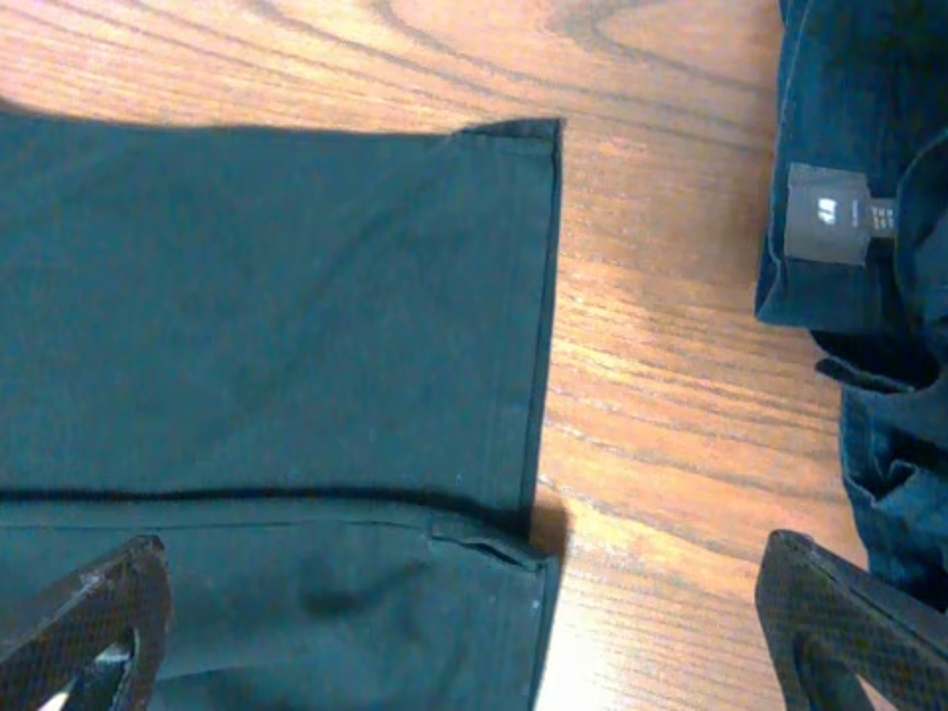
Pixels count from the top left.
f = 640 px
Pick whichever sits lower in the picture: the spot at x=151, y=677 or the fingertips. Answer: the spot at x=151, y=677
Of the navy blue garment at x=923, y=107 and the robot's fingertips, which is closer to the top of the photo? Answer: the navy blue garment at x=923, y=107
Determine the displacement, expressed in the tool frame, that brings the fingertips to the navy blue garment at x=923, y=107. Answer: right: 17.9 cm / up: 5.6 cm / forward: 19.3 cm
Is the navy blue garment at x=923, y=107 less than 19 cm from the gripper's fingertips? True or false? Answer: false
